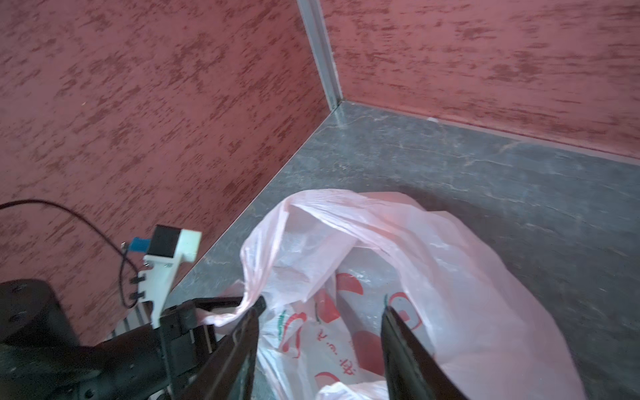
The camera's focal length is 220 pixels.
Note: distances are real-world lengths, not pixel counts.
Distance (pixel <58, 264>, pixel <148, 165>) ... 21cm
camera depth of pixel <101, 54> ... 34cm
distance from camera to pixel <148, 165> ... 43cm
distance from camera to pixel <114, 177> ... 40cm
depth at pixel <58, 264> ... 39cm
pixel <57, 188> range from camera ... 36cm
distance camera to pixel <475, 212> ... 38cm
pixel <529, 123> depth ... 43cm
